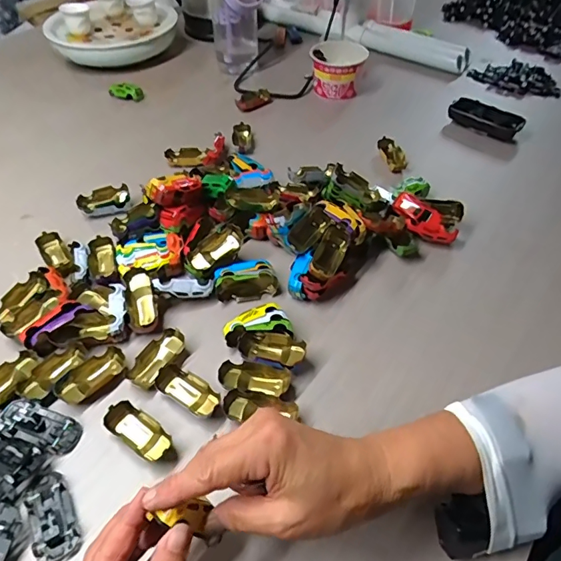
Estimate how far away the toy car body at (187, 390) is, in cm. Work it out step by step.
Edges: (160, 370), (217, 409)
Physical size: about 6.2 cm
Size in pixels = sqrt((217 - 160)^2 + (409 - 370)^2) = 69 px
Focal length: about 450 px
Depth = focal length * physical size / size in pixels = 450 * 6.2 / 69 = 40.4 cm
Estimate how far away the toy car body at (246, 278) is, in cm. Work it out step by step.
Edges: (214, 287), (277, 277)
Physical size: about 6.9 cm
Size in pixels = sqrt((277 - 214)^2 + (287 - 277)^2) = 64 px
Depth = focal length * physical size / size in pixels = 450 * 6.9 / 64 = 48.5 cm
